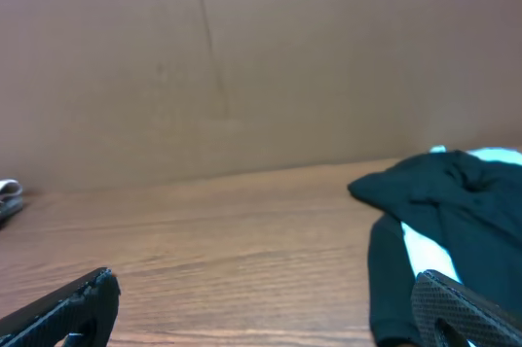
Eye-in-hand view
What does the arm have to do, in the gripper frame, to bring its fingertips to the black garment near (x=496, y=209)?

Right by 0.273 m, down by 0.125 m, forward by 0.249 m

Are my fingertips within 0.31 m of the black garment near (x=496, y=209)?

No

